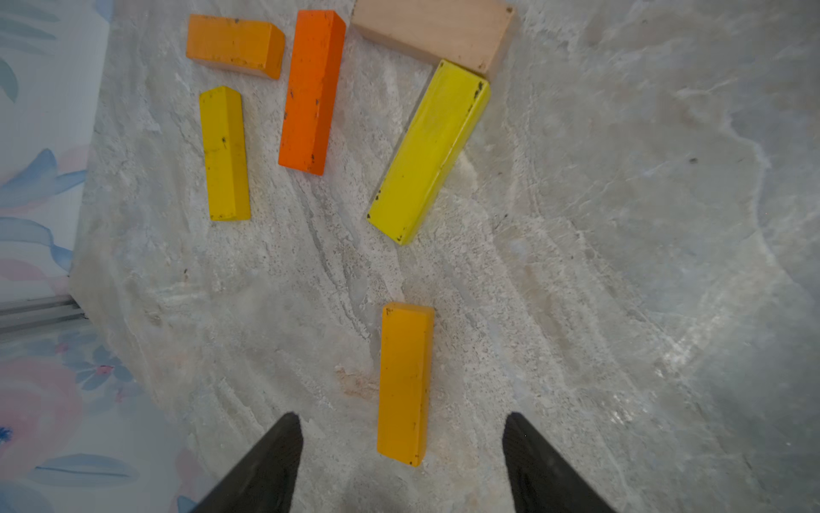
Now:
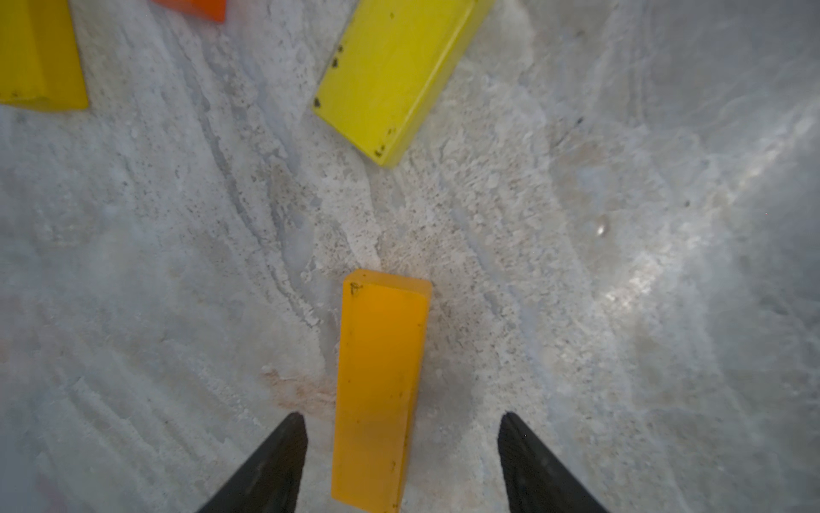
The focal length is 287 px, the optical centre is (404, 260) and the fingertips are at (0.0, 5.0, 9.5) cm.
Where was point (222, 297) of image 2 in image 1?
[313, 322]
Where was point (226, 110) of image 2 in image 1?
[321, 216]
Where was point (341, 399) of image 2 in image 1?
[382, 387]
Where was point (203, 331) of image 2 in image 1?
[301, 344]
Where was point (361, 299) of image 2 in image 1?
[393, 317]
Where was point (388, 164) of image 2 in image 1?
[405, 243]
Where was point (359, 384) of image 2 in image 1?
[392, 376]
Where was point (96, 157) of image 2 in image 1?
[250, 243]
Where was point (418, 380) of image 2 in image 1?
[430, 372]
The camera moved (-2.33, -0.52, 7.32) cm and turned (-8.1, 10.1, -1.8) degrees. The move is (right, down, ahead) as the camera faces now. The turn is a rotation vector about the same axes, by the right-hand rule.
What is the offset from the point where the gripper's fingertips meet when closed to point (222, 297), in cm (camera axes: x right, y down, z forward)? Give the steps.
Match in image 1: (313, 322)
Lens distortion: small
Corrected for the turn = (313, 322) rotated by (8.1, -10.1, 1.8) degrees = (254, 280)
Shift in x = 254 - 222 = 32 px
Pixels from centre = 254 - 404 = -150 px
Depth = (focal length * move right - pixels from centre * move ahead) / shift = (287 * (-2.33) - (-150) * 7.32) / 32 = (-668.71 - (-1098)) / 32 = 429.29 / 32 = 13.4 cm
Right of the camera = (x - centre x) * depth / focal length = (222 - 404) * 13.4 / 287 = -8.5 cm
Down from the camera = (y - centre y) * depth / focal length = (297 - 260) * 13.4 / 287 = 1.7 cm
Offset = (right, down, depth) - fingertips = (-8.5, 1.7, 13.4) - (0.0, 5.0, 9.5) = (-8.5, -3.3, 3.9) cm
Between the fingers? no
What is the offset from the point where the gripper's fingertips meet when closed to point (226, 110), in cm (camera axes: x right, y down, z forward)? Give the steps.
Match in image 1: (321, 216)
Lens distortion: small, but non-square pixels can throw off triangulation
Depth: about 10.8 cm
Right of the camera: about -6.7 cm
Down from the camera: about -5.3 cm
Offset = (right, down, depth) - fingertips = (-6.7, -5.3, 10.8) - (0.0, 5.0, 9.5) = (-6.7, -10.3, 1.3) cm
Between the fingers? no
